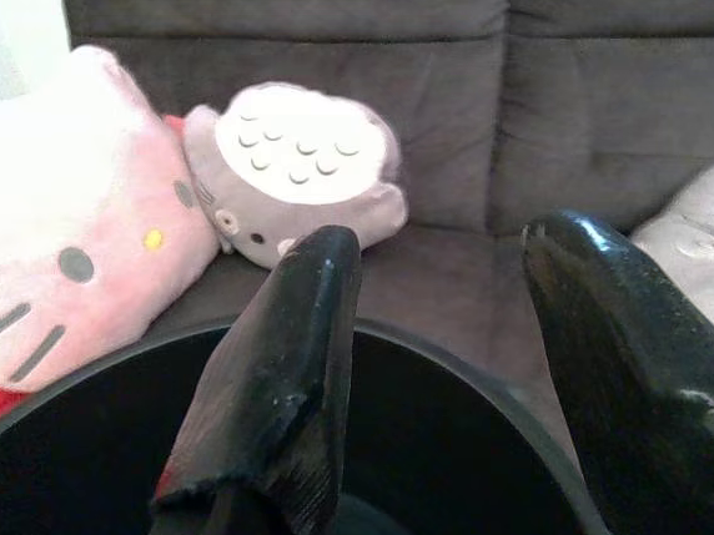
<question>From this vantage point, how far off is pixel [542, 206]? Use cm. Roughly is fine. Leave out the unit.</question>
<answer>83</answer>
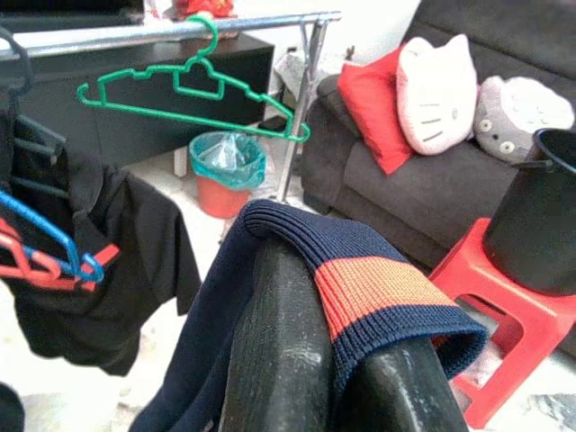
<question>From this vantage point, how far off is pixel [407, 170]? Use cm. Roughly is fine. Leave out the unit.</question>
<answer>118</answer>
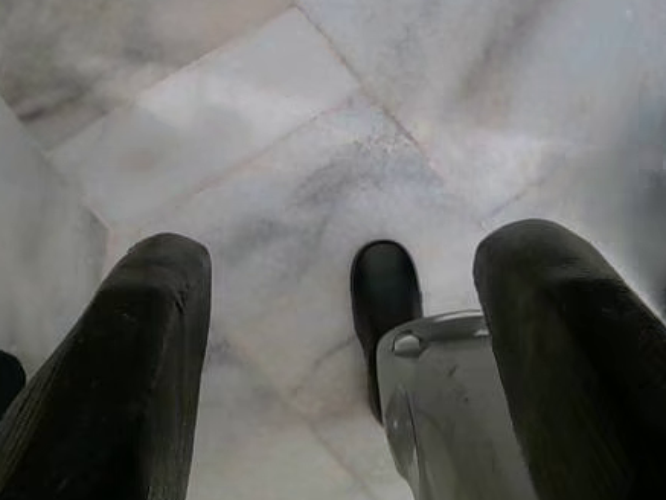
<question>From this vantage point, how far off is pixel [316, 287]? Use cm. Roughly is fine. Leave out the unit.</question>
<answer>65</answer>
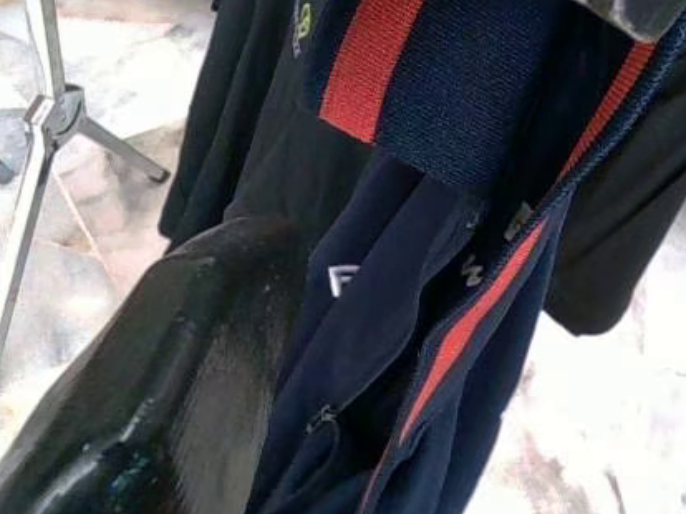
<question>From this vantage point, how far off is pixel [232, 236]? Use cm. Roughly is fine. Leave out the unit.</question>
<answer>8</answer>
